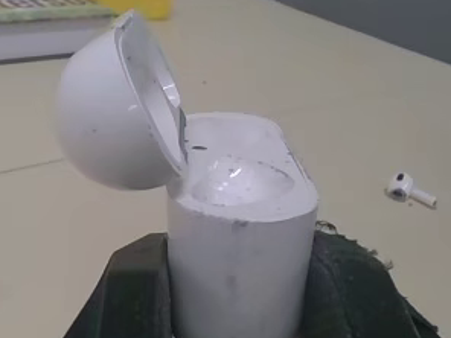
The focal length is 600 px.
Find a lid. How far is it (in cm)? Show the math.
Location: (119, 114)
Opposite edges: (93, 39), (143, 188)
Apparent span = sqrt((143 - 93)^2 + (188 - 39)^2) = 157 px
Real span ≈ 2.0 cm
Distance = focal length * real span / apparent span = 600 * 2.0 / 157 = 7.6 cm
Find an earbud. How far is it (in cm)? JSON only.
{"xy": [401, 188], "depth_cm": 36.1}
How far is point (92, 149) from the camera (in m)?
0.076
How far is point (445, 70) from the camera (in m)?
0.655
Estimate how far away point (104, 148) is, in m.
0.075
